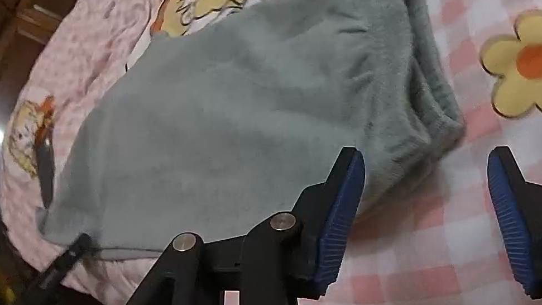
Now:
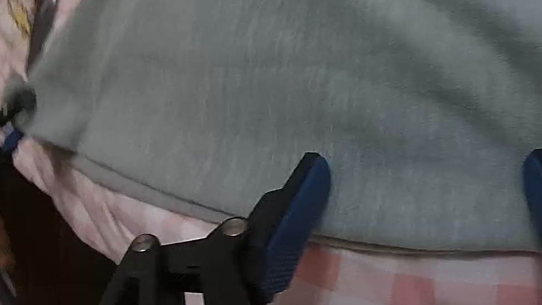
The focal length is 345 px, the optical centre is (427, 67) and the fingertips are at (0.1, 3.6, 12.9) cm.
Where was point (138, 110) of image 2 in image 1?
[124, 209]
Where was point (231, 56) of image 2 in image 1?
[151, 170]
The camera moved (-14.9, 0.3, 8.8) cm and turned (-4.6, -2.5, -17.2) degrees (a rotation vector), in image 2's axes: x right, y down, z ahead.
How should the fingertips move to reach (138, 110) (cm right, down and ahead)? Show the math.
Match in image 1: (124, 209)
Lens distortion: too large to triangulate
Depth ≈ 14.7 cm
Right of the camera ≈ -16.9 cm
Down from the camera ≈ 2.5 cm
Offset = (right, down, depth) - fingertips = (-16.9, 2.5, 14.7) - (0.1, 3.6, 12.9) = (-17.0, -1.1, 1.8) cm
Would closing now pinch that exact spot? no
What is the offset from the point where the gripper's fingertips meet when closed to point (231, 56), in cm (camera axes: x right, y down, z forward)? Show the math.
Match in image 1: (151, 170)
Lens distortion: too large to triangulate
Depth ≈ 13.8 cm
Right of the camera ≈ -8.9 cm
Down from the camera ≈ -0.5 cm
Offset = (right, down, depth) - fingertips = (-8.9, -0.5, 13.8) - (0.1, 3.6, 12.9) = (-9.0, -4.1, 0.9) cm
Would closing now pinch that exact spot? no
